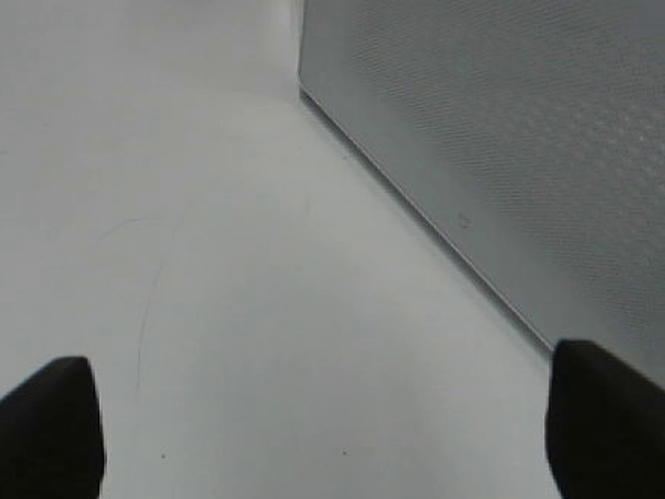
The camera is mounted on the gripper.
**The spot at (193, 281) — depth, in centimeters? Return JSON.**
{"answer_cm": 43.1}

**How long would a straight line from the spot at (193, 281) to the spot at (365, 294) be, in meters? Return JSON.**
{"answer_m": 0.100}

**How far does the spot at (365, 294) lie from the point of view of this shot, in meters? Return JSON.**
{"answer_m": 0.434}

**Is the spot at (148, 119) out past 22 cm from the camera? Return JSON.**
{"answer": true}

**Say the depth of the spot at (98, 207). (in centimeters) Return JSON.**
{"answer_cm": 45.9}

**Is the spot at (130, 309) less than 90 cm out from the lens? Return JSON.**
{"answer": true}

